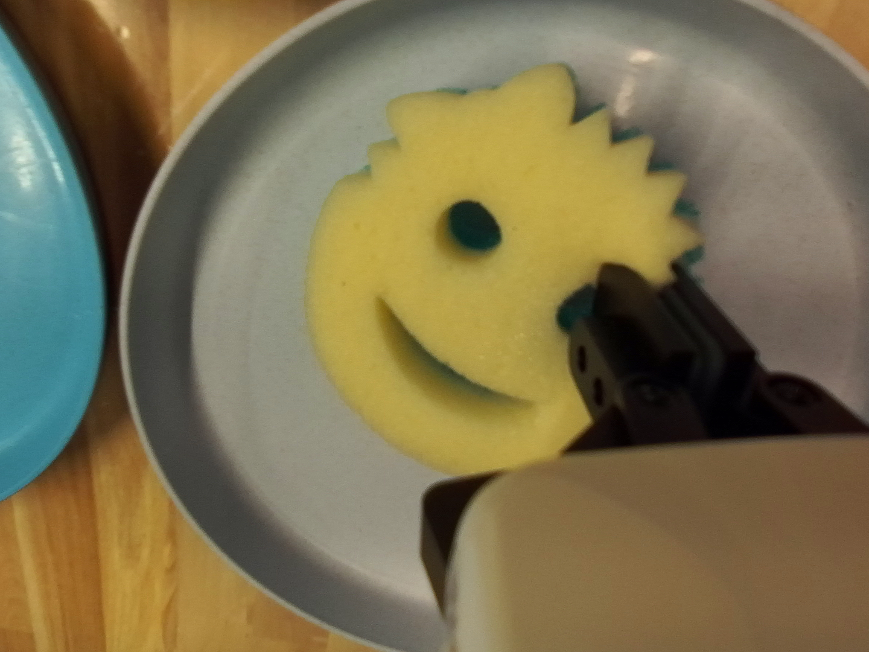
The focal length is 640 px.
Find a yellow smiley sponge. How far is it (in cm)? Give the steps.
Pixel: (501, 200)
Edges: (380, 435), (576, 121)
Apparent size = √((576 − 380)² + (435 − 121)²) = 370 px
True size ≈ 9.3 cm
Distance = focal length × true size ÷ apparent size = 640 × 9.3 ÷ 370 = 16.1 cm
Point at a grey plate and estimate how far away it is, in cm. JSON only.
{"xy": [830, 272], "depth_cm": 19.5}
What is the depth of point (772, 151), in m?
0.180
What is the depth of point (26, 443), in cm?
23.7
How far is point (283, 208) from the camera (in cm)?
19.9
